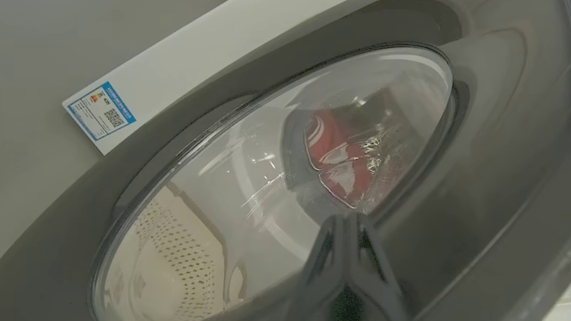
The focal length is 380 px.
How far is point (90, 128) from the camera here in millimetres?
622

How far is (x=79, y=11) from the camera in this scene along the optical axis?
0.700 m

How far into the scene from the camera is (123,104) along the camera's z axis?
568 mm

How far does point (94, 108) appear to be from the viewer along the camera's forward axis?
0.593 m

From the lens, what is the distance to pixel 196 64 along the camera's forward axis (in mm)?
490

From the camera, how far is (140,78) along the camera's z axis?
53.3 centimetres

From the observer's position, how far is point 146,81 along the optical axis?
531 millimetres

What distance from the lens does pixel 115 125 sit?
0.598 meters

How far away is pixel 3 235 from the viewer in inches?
20.58

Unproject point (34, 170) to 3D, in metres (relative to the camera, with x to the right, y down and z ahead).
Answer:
(-0.343, 0.014, 0.576)
